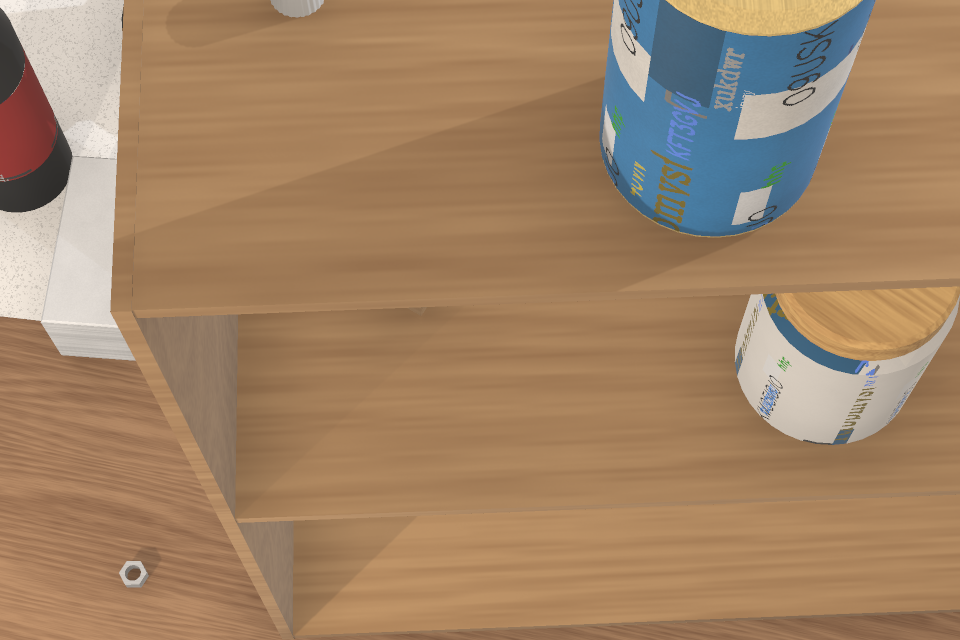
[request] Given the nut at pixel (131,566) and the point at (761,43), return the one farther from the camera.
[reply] the nut at pixel (131,566)
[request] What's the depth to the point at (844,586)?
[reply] 94.2 cm
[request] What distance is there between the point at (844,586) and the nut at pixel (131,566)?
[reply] 37.8 cm
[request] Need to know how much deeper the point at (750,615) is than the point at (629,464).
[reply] 20.0 cm
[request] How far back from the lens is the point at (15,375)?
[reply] 99.9 cm
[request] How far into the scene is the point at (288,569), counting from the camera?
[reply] 92.5 cm
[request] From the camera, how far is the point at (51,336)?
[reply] 97.5 cm
